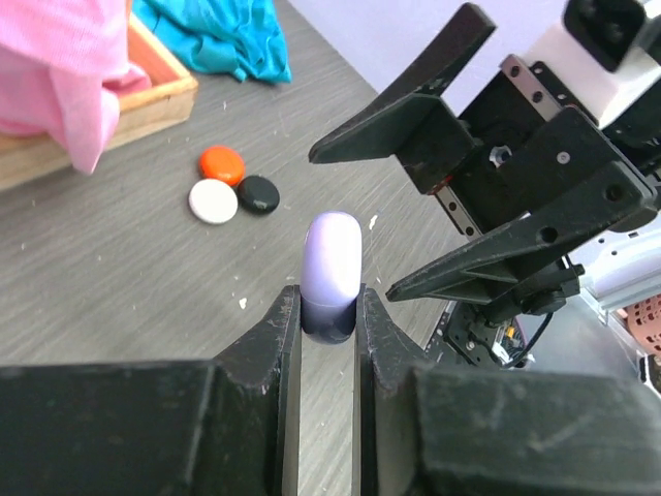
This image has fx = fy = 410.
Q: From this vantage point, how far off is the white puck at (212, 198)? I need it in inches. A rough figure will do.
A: That's 16 inches.
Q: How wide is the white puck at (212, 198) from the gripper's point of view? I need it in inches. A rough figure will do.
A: It's about 2 inches across.
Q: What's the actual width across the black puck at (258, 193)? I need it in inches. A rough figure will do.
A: roughly 2 inches
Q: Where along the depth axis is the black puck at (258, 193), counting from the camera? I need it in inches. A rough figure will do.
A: That's 18 inches.
